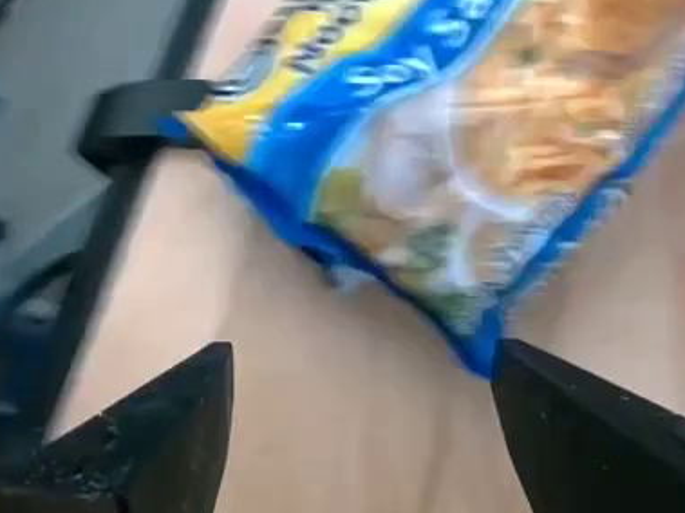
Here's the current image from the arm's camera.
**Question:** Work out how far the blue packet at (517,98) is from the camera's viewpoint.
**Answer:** 5.1 in

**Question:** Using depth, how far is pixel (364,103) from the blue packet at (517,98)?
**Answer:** 1.3 in

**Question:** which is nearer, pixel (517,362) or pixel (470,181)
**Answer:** pixel (517,362)

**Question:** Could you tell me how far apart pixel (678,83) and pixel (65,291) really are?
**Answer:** 7.2 in

